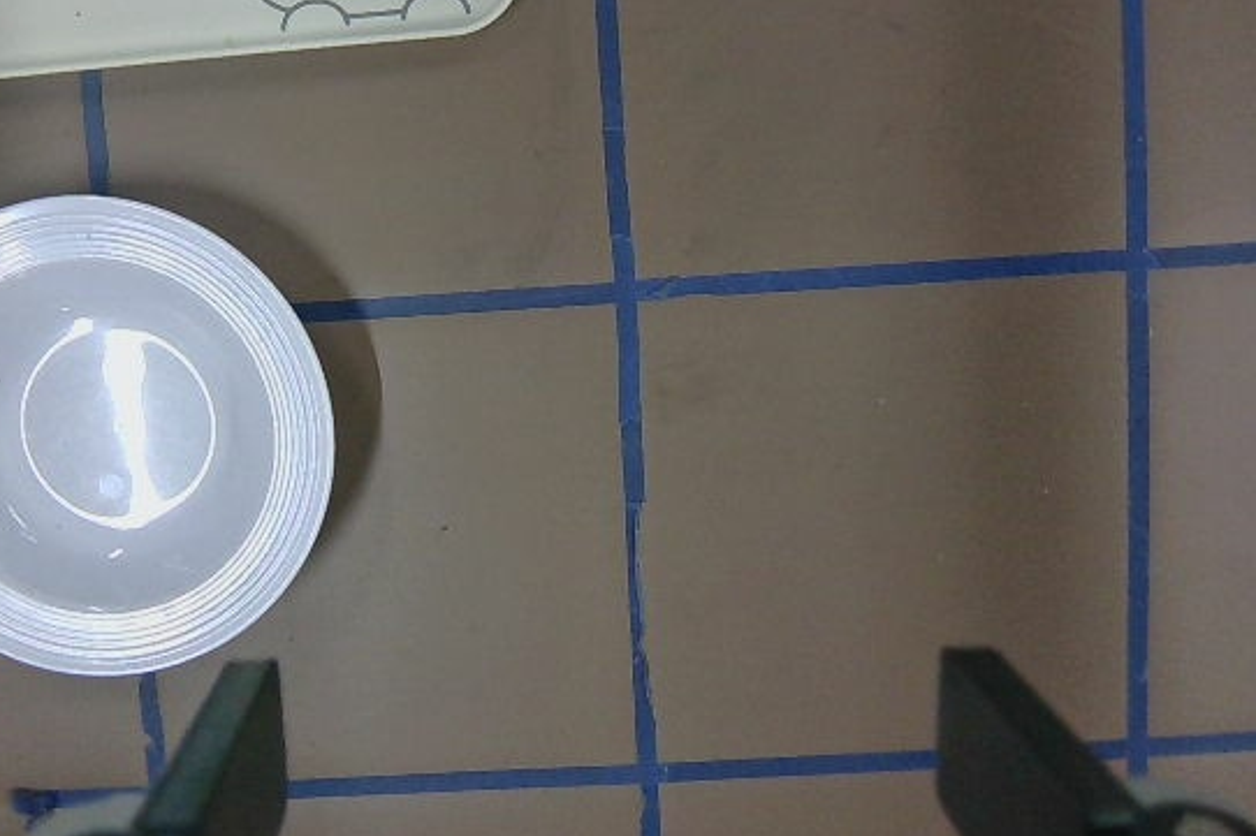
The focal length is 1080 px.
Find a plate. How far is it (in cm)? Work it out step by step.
Location: (93, 422)
Endpoints: (92, 198), (92, 672)
Apparent span = 672 - 198 = 474 px
Real span: about 22.4 cm
Depth = focal length * real span / apparent span = 1080 * 22.4 / 474 = 51.0 cm
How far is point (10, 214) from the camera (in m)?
0.481
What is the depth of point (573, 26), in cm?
49.6
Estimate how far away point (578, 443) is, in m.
0.519
